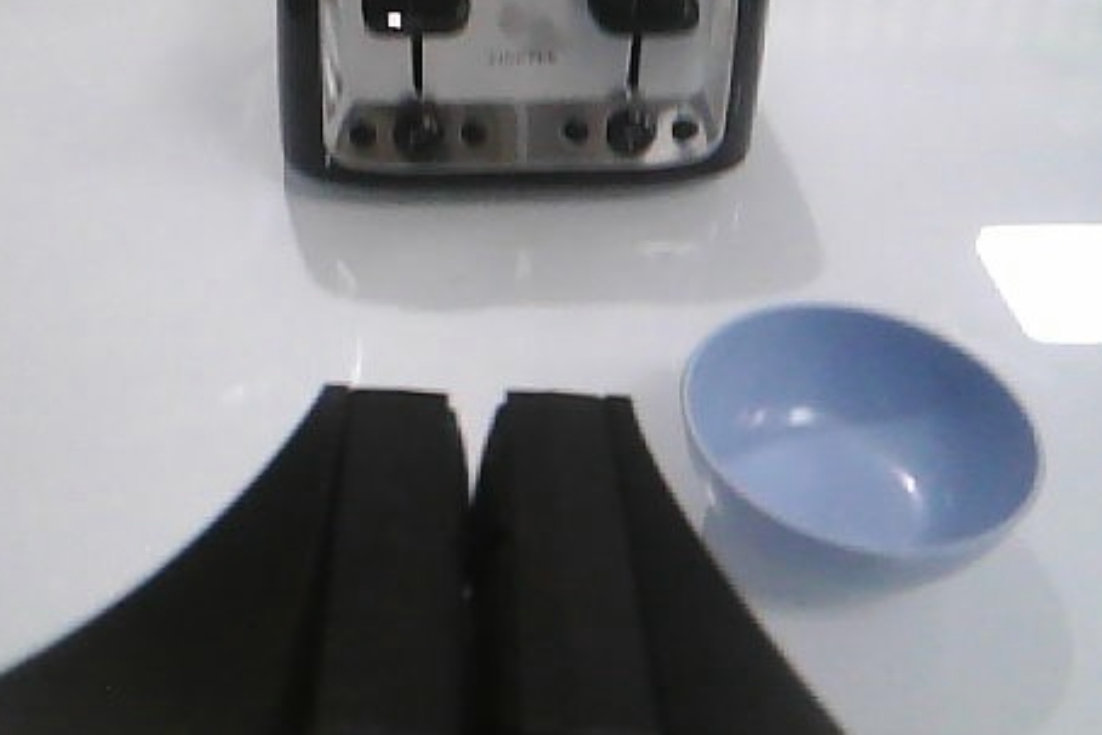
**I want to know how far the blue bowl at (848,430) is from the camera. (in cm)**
It's roughly 52 cm from the lens.

